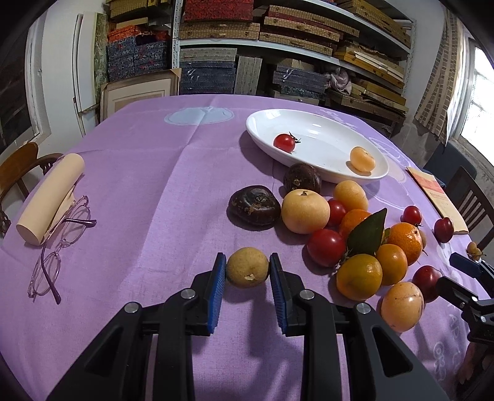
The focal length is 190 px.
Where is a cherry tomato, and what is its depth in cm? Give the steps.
Pixel: (285, 142)
Opposite edges: (277, 135), (294, 149)
Apparent size = √((294 − 277)² + (149 − 135)²) = 22 px
True size ≈ 3.1 cm
Distance = focal length × true size ÷ apparent size = 190 × 3.1 ÷ 22 = 26.8 cm
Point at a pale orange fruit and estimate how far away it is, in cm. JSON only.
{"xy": [362, 159], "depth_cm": 24.5}
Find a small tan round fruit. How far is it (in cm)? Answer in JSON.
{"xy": [247, 267], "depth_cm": 10.9}
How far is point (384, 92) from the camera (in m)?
1.01
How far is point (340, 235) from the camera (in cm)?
14.3
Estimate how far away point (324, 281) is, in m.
0.14
